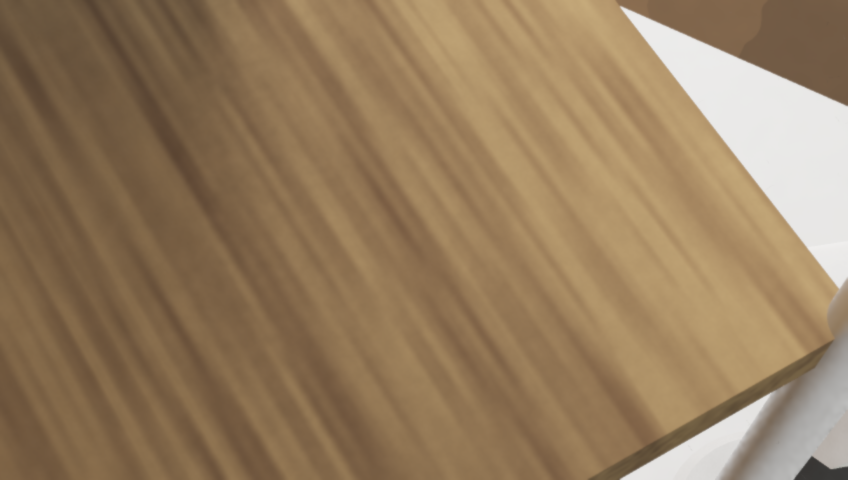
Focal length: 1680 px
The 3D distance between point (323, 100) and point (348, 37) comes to 1.8 centimeters.
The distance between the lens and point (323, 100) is 37.2 centimeters.
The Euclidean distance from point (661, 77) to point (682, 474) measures 26.9 centimeters.
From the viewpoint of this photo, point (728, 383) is 34.7 centimeters away.
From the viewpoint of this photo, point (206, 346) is 34.2 centimeters away.
